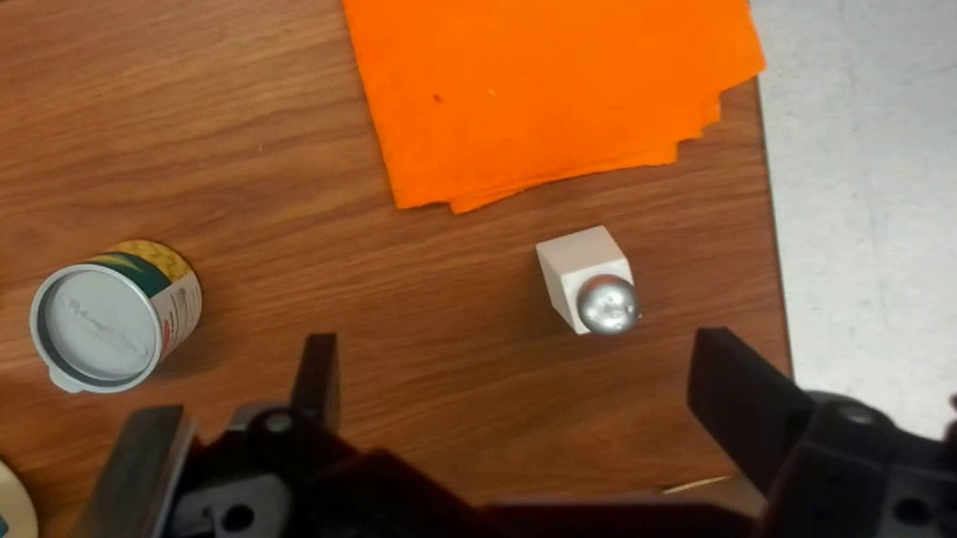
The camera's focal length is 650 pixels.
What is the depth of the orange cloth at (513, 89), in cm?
31.5
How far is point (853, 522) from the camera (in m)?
0.085
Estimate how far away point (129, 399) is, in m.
0.389
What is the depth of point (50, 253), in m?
0.367
